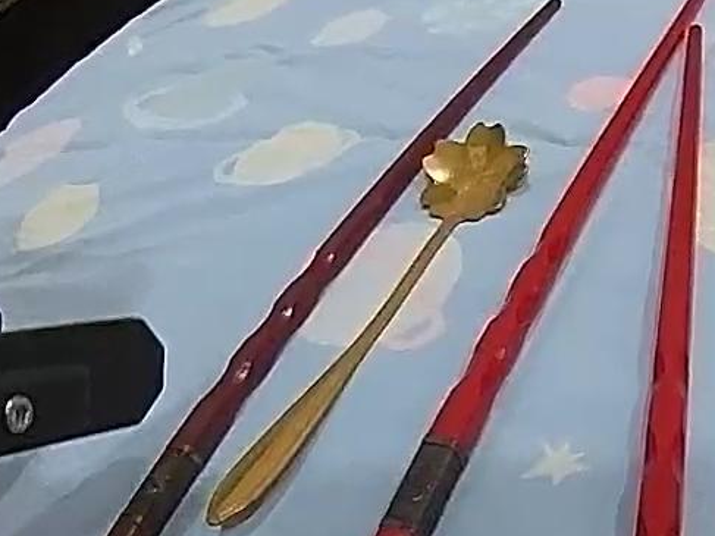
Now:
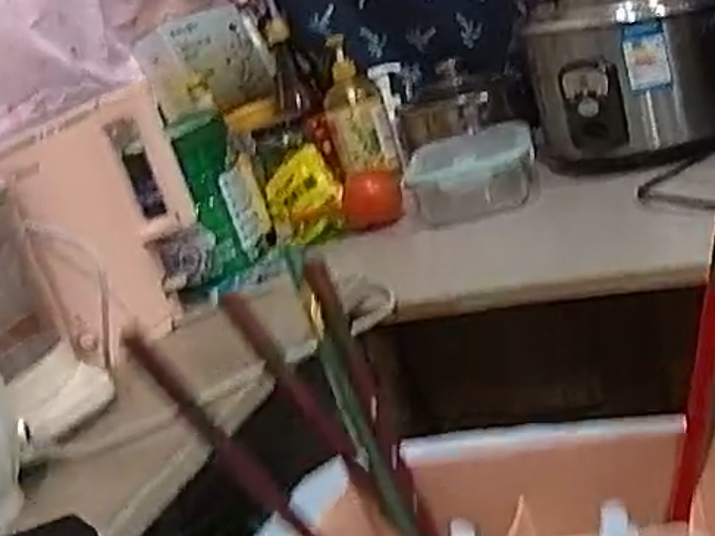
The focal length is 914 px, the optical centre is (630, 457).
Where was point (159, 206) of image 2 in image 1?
out of view
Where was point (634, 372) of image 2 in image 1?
out of view
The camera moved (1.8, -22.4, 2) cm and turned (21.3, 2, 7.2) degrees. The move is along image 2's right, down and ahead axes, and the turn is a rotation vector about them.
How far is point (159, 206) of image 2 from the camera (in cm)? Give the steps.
Match in image 1: out of view, so can't triangulate
Estimated depth ≈ 80.0 cm
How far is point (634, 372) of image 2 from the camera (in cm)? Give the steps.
Match in image 1: out of view, so can't triangulate
Estimated depth ≈ 95.0 cm
